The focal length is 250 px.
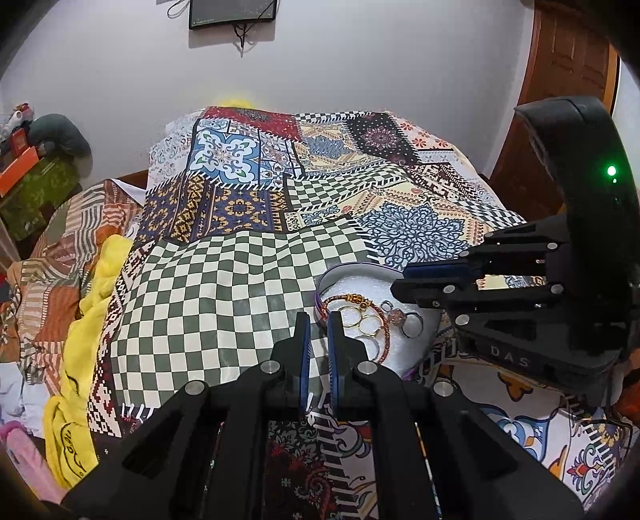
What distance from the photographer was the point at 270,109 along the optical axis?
1.100 m

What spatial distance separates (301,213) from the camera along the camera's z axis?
334 millimetres

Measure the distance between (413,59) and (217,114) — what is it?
1.272 m

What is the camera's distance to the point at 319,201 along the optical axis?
1.169 ft

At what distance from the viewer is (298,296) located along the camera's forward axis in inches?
8.21

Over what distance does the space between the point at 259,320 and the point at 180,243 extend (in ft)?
0.491

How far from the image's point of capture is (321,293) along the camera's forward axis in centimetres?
19.1

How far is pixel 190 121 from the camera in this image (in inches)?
15.98

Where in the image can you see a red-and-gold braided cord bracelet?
[386, 340]

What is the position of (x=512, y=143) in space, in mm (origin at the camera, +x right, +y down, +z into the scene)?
(1576, -939, 1397)

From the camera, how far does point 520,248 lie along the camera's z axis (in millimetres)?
115

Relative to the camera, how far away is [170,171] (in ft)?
1.148

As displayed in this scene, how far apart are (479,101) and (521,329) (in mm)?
2015

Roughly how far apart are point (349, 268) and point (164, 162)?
393 mm

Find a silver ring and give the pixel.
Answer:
(412,325)

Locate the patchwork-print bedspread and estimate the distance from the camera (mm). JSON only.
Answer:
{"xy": [224, 288], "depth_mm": 202}

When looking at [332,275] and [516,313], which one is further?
[332,275]

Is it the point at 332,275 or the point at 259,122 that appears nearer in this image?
the point at 332,275

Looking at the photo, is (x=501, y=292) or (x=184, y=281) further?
(x=184, y=281)

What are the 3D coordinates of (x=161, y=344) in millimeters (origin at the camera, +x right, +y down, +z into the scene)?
(-127, 69, 158)
